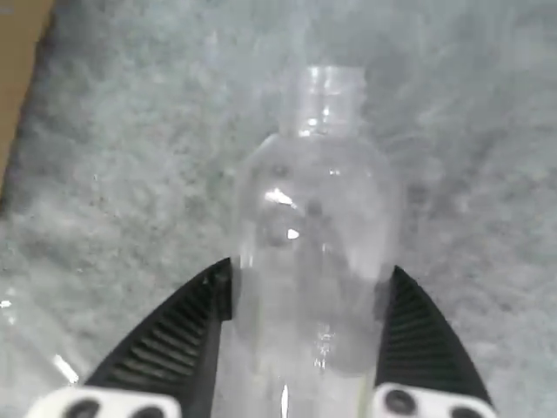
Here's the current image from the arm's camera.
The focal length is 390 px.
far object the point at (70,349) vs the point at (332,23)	the point at (70,349)
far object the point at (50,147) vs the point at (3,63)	the point at (50,147)
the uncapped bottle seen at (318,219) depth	12.3 centimeters
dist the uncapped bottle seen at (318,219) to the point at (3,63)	9.6 centimeters
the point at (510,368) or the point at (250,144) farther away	the point at (510,368)
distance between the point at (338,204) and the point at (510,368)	10.7 centimeters
